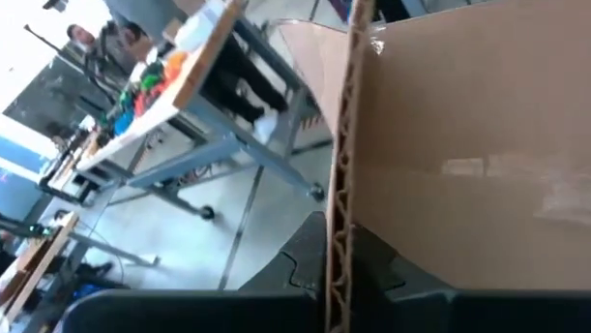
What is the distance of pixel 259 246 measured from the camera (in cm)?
219.0

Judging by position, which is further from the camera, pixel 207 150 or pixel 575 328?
pixel 207 150

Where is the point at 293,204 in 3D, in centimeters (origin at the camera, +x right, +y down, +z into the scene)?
(-1.2, 26.8, 220.0)

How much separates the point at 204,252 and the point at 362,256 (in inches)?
107.90

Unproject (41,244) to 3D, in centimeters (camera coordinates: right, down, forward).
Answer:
(-206.8, 63.4, 256.6)

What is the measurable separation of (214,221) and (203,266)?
421 mm

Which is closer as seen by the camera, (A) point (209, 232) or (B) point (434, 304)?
(B) point (434, 304)

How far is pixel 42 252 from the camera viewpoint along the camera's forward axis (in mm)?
2543

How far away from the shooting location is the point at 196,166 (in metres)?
1.812

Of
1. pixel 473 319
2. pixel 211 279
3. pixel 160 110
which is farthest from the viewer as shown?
pixel 211 279

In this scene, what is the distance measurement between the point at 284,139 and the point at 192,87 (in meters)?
0.624

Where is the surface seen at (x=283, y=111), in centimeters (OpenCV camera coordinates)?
(-7.2, -34.4, 199.1)

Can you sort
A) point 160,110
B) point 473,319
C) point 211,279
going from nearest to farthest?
1. point 473,319
2. point 160,110
3. point 211,279

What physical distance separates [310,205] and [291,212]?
168 millimetres

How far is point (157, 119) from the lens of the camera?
137.2cm

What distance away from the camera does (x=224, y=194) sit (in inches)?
114.87

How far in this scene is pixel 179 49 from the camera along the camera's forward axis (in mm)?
1587

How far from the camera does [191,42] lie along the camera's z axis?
4.818ft

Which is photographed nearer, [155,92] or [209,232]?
[155,92]

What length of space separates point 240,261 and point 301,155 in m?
0.899

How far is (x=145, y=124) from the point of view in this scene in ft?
4.684

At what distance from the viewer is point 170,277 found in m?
2.724
